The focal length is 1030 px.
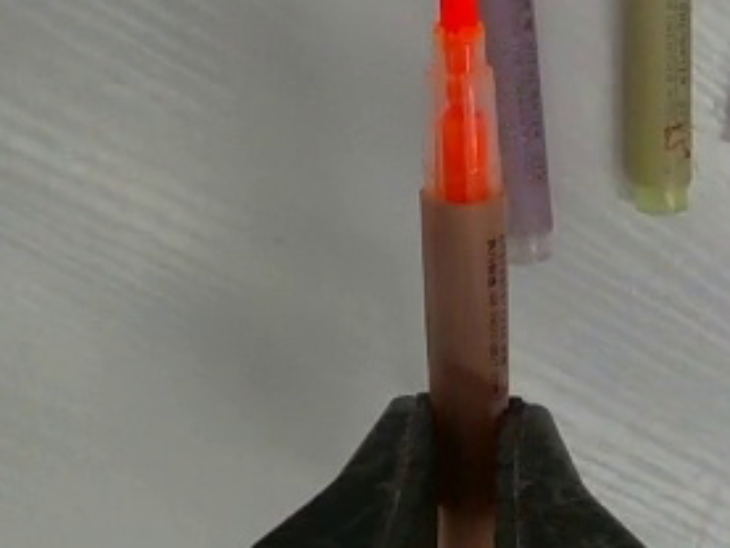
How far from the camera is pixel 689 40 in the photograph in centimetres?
17.7

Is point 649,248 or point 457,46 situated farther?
point 649,248

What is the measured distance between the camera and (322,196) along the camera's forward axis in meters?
0.191

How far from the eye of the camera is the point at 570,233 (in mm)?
194

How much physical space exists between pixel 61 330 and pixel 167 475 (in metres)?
0.035

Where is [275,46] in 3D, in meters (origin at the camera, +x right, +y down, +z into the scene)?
(-0.015, -0.039, 0.183)

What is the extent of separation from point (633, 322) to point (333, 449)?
0.064m

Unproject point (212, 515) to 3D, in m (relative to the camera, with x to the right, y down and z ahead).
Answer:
(-0.030, 0.048, 0.210)

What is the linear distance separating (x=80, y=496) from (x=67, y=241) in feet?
0.169

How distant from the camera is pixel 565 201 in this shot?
19.2 cm

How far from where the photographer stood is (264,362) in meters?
0.200

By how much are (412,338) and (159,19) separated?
2.85 inches

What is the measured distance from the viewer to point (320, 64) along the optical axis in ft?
0.603

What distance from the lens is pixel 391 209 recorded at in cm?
19.2

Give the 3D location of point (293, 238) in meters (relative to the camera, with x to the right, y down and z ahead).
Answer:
(-0.012, -0.006, 0.193)

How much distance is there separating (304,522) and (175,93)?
106 mm

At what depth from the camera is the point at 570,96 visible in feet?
0.609

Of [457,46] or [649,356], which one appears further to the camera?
[649,356]

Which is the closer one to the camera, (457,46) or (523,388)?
(457,46)

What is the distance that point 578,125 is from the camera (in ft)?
0.614

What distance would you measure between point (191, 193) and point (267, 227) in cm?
1.5
